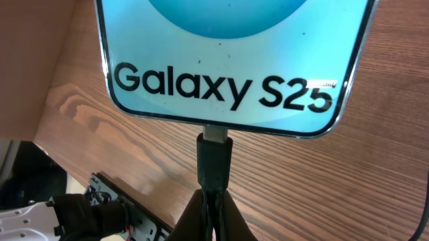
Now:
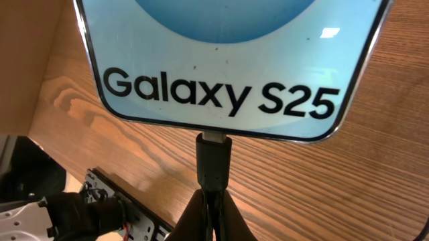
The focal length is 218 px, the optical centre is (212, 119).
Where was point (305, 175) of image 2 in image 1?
[303, 178]
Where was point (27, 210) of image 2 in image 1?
[36, 209]
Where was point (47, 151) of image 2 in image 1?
[51, 156]
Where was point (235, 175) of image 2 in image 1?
[236, 178]
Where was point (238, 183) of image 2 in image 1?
[239, 185]
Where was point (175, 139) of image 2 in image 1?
[178, 144]
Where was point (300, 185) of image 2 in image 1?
[299, 187]
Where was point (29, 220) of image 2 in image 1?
[37, 219]
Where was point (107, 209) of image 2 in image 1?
[111, 212]
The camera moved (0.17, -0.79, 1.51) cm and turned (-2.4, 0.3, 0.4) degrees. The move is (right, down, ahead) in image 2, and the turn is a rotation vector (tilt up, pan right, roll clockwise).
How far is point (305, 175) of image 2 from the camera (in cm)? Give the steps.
In image 1: (303, 178)
Lens distortion: small
Without the rotation = (303, 178) rotated by (2.4, -0.3, -0.4) degrees = (301, 168)
Parallax in y = 168 − 175 = -7 px, too small to triangulate
Depth ≈ 29.8 cm
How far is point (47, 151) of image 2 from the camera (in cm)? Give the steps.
In image 1: (51, 156)
Lens distortion: small
Without the rotation = (51, 156) rotated by (2.4, -0.3, -0.4) degrees = (50, 148)
Parallax in x = 50 − 47 = 3 px, too small to triangulate
Depth ≈ 65.3 cm
